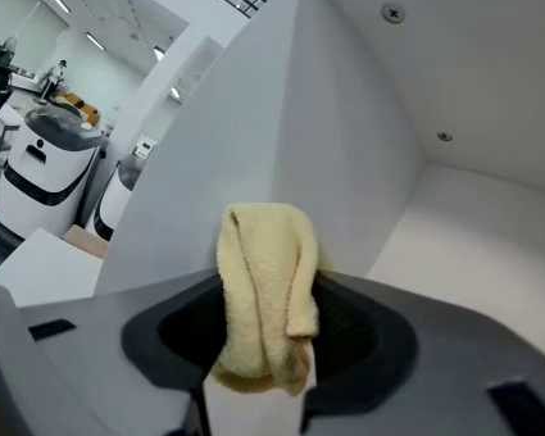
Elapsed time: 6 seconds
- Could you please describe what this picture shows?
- A gripper with dark fingers holds a folded, pale yellow cloth in front of white panels, with white and black machines in a bright room in the background.
- The pale yellow terry cloth located at 269,263 from the surface at 190,180, distance? (Unit: inches)
- 2.2 inches
- what's the real distance the surface at 164,139 to the surface at 293,113
(Unit: inches)
- 2.8 inches
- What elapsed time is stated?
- 6 seconds
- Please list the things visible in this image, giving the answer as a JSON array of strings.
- ["pale yellow cloth", "black gripper fingers", "white panels", "screws", "white and black machines", "ceiling lights"]
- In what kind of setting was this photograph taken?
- A bright indoor room with white walls
